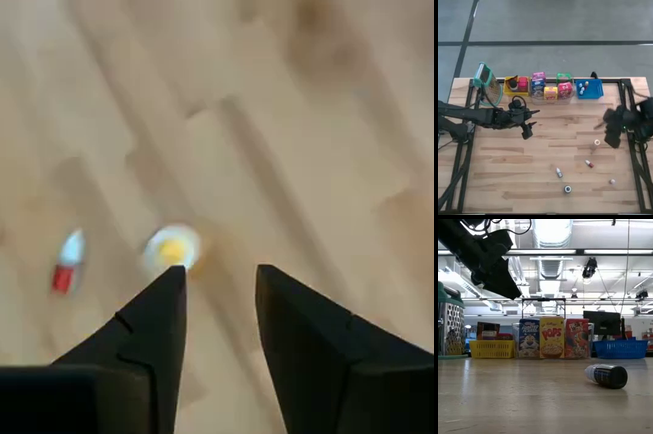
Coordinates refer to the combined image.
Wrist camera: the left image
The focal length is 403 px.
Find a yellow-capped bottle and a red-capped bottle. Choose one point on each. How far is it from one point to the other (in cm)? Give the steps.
Yellow-capped bottle: pixel (171, 249), depth ≈ 31.0 cm
Red-capped bottle: pixel (67, 260), depth ≈ 30.6 cm
Gap across the image ≈ 8.0 cm
Depth gap = 31.0 − 30.6 = 0.4 cm
Straight-line distance = √(gap across the image² + depth gap²) = √(8.0² + 0.4²) = 8.0 cm
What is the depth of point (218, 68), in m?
0.315
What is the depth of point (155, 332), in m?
0.069
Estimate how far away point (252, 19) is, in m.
0.312
